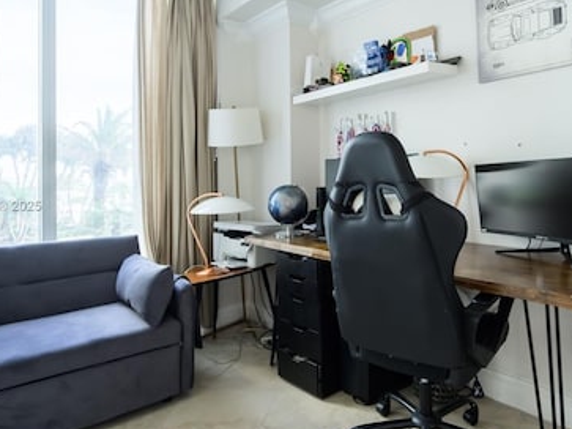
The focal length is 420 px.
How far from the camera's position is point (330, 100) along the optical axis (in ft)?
9.78

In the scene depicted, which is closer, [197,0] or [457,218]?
[457,218]

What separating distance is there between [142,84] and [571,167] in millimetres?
2683

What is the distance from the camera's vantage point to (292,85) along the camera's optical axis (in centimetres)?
307

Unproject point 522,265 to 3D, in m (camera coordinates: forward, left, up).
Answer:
(1.58, -0.95, -0.21)

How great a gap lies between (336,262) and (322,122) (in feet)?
6.05

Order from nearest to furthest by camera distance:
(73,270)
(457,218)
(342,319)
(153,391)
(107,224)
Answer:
(457,218), (342,319), (153,391), (73,270), (107,224)

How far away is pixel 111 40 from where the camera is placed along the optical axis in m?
3.09

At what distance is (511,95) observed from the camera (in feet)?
6.40

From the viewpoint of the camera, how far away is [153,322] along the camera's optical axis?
2261 millimetres

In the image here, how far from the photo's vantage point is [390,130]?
8.58ft

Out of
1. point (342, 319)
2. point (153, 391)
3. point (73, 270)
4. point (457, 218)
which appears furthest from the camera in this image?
point (73, 270)

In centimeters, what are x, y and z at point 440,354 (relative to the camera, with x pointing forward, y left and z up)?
(135, -52, -46)

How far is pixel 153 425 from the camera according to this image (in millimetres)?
2134

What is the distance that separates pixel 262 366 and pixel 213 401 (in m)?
0.46

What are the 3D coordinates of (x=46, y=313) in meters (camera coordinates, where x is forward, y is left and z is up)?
(2.51, 1.28, -0.53)

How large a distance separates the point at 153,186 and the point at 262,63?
4.26 feet

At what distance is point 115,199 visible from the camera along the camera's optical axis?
3102 millimetres

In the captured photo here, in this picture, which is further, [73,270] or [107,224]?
[107,224]

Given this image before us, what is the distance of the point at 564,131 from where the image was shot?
1.75 meters

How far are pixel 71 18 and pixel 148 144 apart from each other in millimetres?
924

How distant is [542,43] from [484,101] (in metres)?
0.38

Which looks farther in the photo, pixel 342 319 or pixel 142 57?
pixel 142 57
